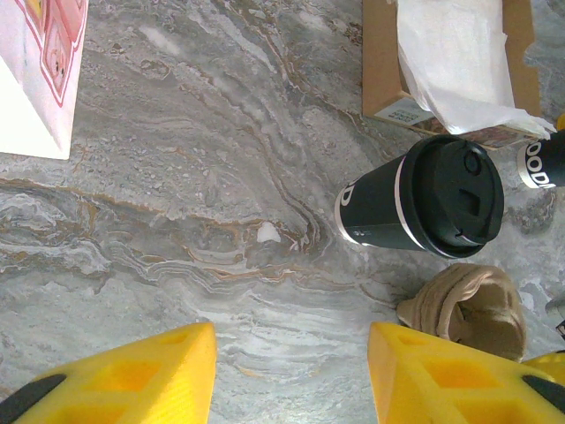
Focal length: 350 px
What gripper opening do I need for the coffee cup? approx. 80 mm
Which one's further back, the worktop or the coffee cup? the worktop
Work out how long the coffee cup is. approx. 115 mm
